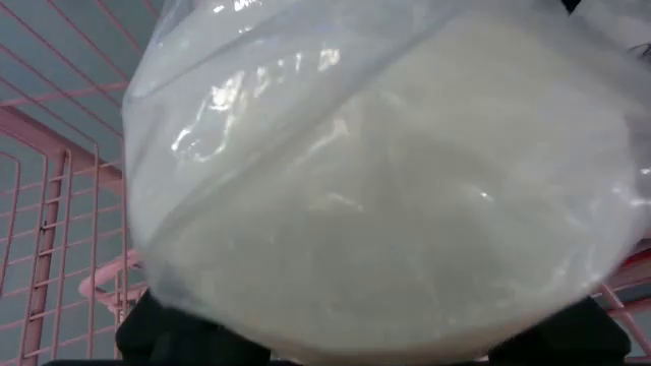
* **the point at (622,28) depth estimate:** 24.4 cm.
